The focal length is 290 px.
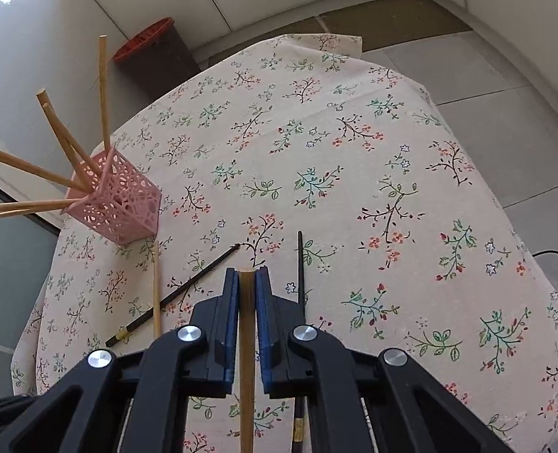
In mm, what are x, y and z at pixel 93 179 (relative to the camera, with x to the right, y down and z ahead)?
(-188, -46, 248)

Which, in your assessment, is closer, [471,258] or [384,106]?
[471,258]

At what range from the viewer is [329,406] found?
5.1cm

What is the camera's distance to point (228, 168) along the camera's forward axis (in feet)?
1.097

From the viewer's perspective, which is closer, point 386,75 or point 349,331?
point 349,331

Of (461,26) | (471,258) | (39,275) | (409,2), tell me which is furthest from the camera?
(409,2)

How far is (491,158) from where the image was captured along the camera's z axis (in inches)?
18.64

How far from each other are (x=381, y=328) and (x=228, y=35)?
47.51 inches

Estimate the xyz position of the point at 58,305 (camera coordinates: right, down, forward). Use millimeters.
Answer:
(-336, 131, 341)

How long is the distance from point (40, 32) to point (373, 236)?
3.278 ft

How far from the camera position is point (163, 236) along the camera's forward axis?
324 mm

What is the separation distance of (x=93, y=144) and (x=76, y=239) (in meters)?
0.465

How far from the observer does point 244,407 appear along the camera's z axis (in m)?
0.122

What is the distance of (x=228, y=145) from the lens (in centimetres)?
35.6

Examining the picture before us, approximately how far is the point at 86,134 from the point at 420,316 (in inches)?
35.45

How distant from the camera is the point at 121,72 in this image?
86.2 cm

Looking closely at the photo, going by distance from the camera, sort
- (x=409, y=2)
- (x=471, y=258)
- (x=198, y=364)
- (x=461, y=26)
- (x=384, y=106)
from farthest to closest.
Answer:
(x=409, y=2) → (x=461, y=26) → (x=384, y=106) → (x=471, y=258) → (x=198, y=364)

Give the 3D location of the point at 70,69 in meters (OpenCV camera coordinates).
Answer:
(-0.635, -0.482, 0.623)

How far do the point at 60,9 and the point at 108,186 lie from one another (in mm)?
917

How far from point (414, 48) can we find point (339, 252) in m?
0.806

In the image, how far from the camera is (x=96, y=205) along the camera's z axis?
0.262 metres

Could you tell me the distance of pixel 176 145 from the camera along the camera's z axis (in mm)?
398
